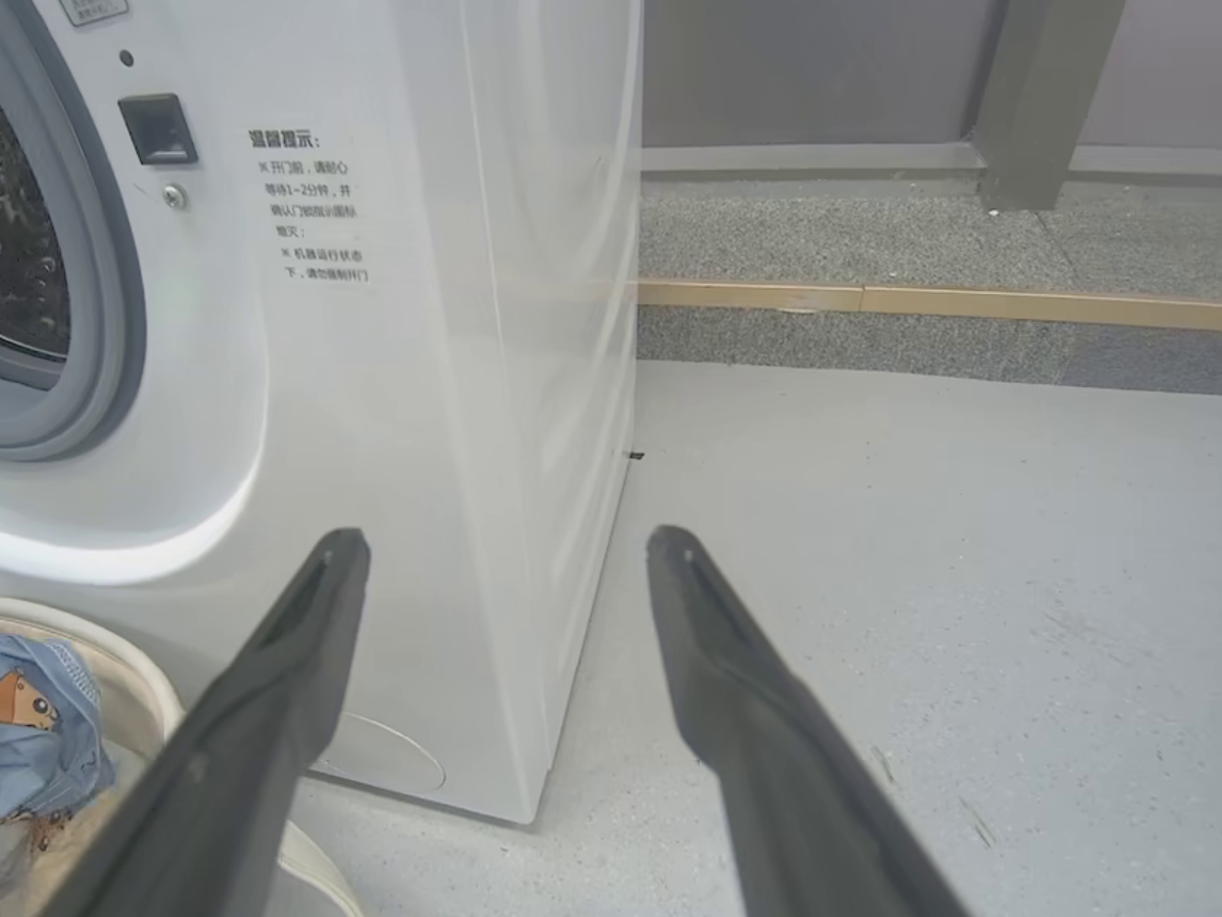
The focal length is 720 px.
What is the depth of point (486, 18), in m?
0.231
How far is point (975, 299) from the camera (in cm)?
79.9
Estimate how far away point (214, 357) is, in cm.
29.7
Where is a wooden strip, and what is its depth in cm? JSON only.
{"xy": [1157, 312], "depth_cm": 74.6}
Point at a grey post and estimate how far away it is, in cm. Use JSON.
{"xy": [1020, 141], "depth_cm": 88.4}
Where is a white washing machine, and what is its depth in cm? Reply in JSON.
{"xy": [115, 214], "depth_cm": 26.8}
